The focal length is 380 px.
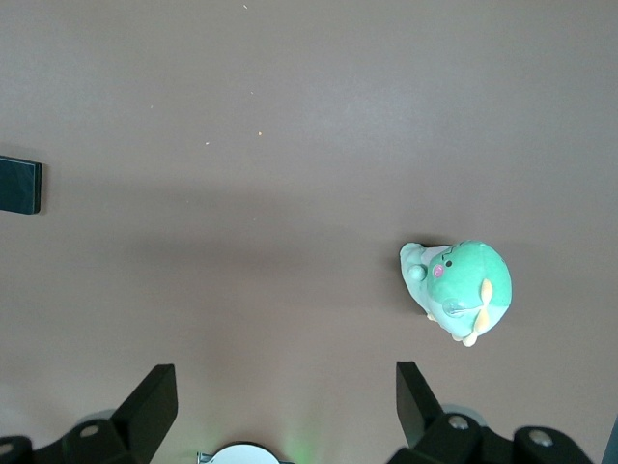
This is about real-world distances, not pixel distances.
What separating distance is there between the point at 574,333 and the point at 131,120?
32.17 inches

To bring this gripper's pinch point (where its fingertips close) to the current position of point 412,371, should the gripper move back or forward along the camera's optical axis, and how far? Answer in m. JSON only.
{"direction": "back", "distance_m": 0.027}

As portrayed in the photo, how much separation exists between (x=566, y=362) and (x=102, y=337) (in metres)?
0.825

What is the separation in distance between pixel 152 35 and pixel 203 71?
88 mm

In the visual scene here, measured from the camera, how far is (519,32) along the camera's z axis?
0.537 meters

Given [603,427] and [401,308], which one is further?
[603,427]

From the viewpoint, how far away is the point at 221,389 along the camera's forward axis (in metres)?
0.677

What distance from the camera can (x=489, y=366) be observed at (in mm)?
663

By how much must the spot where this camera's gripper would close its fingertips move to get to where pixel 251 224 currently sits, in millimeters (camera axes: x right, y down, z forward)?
(-86, -74, 443)

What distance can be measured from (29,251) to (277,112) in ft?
1.557

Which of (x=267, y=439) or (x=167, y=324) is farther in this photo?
(x=267, y=439)

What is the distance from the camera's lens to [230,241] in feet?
2.010

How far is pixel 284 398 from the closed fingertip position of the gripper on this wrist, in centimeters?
57.2

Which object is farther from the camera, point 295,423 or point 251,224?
point 295,423

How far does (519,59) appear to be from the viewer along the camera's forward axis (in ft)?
1.791

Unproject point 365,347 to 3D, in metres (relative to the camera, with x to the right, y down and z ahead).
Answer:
(0.095, 0.200, 0.656)

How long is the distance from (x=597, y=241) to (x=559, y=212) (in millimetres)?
85

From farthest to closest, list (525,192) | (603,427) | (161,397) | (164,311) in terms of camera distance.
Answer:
1. (603,427)
2. (164,311)
3. (525,192)
4. (161,397)

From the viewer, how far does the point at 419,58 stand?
54.7cm

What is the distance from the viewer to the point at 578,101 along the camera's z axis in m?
0.559

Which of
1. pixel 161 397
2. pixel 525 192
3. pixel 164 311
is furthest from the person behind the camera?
pixel 164 311

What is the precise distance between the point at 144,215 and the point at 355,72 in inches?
15.71

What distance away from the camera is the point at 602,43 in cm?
54.0

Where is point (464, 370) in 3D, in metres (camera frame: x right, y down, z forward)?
(0.275, 0.246, 0.666)

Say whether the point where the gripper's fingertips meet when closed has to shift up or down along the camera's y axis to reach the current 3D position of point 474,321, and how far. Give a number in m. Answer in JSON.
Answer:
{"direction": "down", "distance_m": 0.047}

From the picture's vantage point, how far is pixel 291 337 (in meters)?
0.652

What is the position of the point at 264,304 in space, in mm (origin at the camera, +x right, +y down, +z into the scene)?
(-81, 120, 638)
